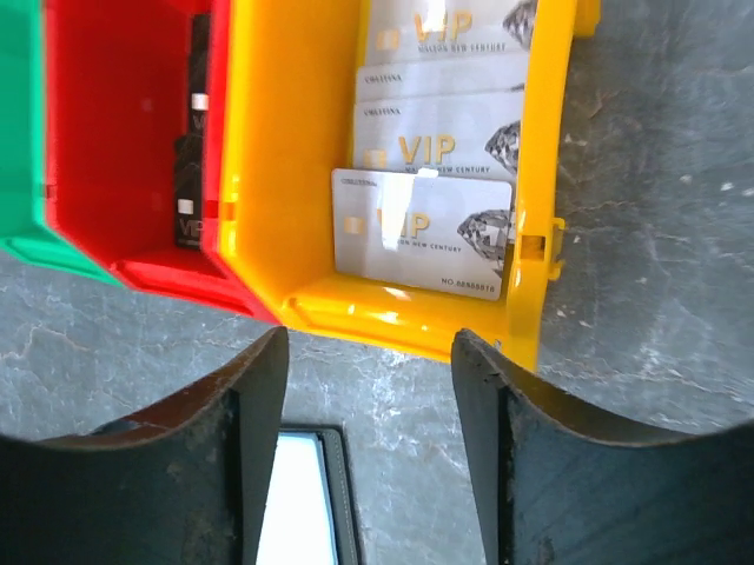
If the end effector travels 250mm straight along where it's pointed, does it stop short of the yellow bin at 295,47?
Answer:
No
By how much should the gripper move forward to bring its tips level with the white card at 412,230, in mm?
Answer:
The white card at 412,230: 75mm.
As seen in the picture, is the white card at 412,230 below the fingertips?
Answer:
No.
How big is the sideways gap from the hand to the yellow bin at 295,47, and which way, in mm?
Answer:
Best guess: 29mm to the left.
